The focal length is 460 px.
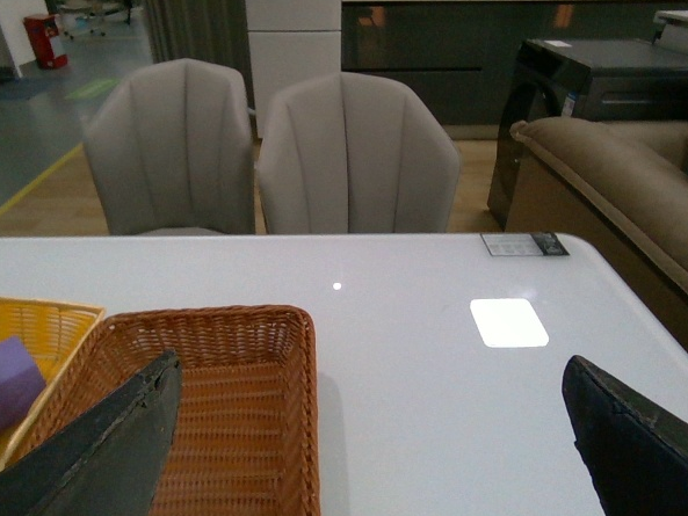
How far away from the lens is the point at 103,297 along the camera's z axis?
2.153 ft

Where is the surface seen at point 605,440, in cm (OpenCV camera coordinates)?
(4.8, 3.4, 8.5)

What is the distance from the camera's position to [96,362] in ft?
1.53

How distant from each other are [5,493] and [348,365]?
19.80 inches

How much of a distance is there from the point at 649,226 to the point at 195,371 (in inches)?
38.66

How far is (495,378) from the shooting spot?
0.56 metres

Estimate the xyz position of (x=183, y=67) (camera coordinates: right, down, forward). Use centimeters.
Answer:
(-38.1, -45.3, 109.1)

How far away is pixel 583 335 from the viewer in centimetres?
63.1

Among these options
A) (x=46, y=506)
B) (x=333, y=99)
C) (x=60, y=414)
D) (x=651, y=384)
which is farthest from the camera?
(x=333, y=99)

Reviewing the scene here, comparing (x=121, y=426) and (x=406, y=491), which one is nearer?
(x=121, y=426)

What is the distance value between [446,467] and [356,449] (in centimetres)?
8.9

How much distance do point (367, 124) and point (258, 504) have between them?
805mm

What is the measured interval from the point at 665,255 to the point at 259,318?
87.5 cm

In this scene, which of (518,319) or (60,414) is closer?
(60,414)

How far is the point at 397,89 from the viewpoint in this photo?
1002mm

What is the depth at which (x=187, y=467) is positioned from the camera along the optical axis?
41.5 cm

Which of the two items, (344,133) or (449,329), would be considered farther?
(344,133)

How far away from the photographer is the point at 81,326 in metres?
0.53

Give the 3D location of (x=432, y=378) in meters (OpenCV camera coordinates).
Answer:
(0.104, 0.143, 0.546)

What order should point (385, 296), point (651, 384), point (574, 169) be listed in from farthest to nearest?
point (574, 169), point (385, 296), point (651, 384)

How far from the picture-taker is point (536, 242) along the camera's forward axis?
2.717ft

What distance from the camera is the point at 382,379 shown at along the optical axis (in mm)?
536

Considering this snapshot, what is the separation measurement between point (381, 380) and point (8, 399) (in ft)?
1.25
